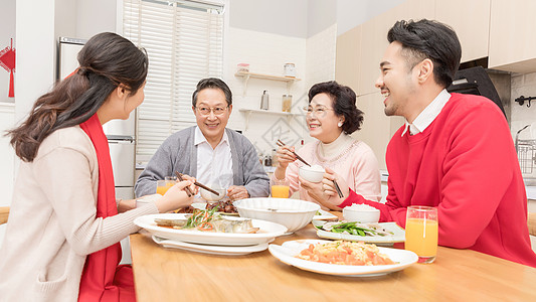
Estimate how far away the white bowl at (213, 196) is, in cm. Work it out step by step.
Edge pixels: (198, 192), (226, 193)
Real span ≈ 11.2 cm
Span in pixels = sqrt((226 - 198)^2 + (193 - 192)^2) = 28 px
Focal length ≈ 390 px
Distance from the camera = focal length * real span / span in pixels = 390 * 11.2 / 28 = 156.0 cm
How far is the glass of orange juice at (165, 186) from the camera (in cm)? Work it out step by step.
Edge pixels: (156, 193), (174, 176)
Real span ≈ 10.8 cm
Span in pixels = sqrt((174 - 156)^2 + (193 - 176)^2) = 25 px
Distance from the camera = focal length * real span / span in pixels = 390 * 10.8 / 25 = 168.5 cm
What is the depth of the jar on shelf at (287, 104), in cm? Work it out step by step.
Edge pixels: (287, 94), (286, 112)
Real span ≈ 24.1 cm
Span in pixels = sqrt((287 - 286)^2 + (112 - 94)^2) = 18 px
Distance from the camera = focal length * real span / span in pixels = 390 * 24.1 / 18 = 522.2 cm
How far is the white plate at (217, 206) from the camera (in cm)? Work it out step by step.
Edge pixels: (191, 205), (236, 209)
Real span ≈ 18.2 cm
Span in pixels = sqrt((236 - 191)^2 + (209 - 205)^2) = 45 px
Distance from the camera = focal length * real span / span in pixels = 390 * 18.2 / 45 = 157.7 cm
